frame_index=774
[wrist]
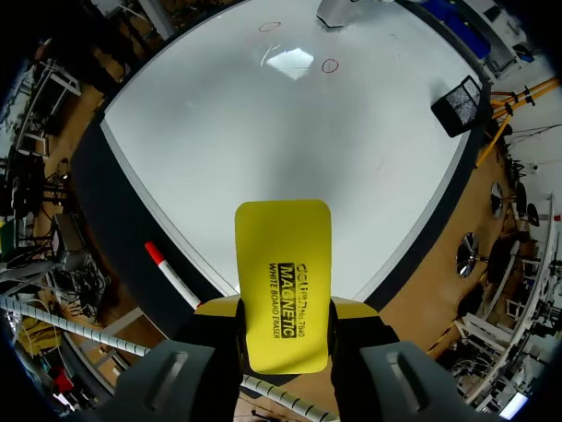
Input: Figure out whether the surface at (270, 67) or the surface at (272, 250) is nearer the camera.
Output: surface at (272, 250)
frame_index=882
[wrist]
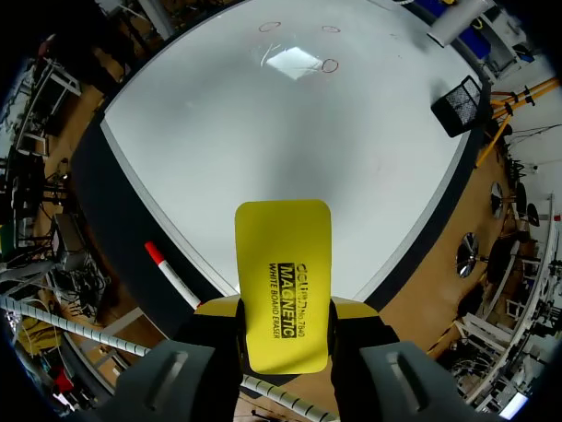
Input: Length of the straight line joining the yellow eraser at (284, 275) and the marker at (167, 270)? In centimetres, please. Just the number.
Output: 22.4
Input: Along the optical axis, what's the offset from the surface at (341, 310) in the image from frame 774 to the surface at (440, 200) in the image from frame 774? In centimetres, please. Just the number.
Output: 15.5
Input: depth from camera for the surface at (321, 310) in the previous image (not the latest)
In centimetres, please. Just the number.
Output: 9.0
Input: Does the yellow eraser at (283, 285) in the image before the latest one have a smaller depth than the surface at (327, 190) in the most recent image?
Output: yes
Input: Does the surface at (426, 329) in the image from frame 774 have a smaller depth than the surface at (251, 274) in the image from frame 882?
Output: no
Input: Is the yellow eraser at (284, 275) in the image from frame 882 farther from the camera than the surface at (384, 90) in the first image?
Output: no
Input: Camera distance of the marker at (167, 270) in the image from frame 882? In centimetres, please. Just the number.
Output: 23.1
